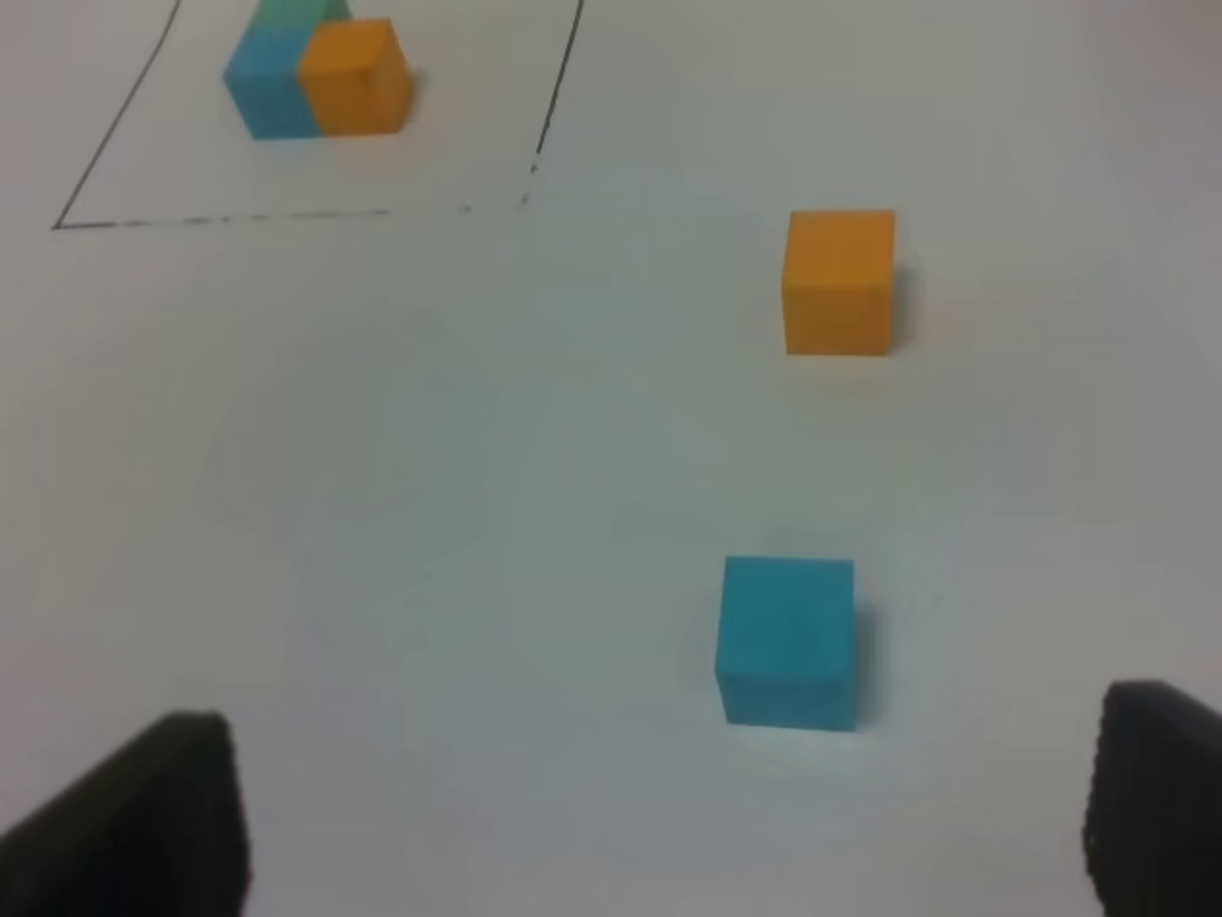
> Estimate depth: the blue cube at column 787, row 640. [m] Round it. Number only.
0.35
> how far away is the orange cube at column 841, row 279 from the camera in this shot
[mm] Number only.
433
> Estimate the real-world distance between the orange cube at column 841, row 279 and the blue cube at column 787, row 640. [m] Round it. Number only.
0.15
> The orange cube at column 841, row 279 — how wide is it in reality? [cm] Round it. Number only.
4
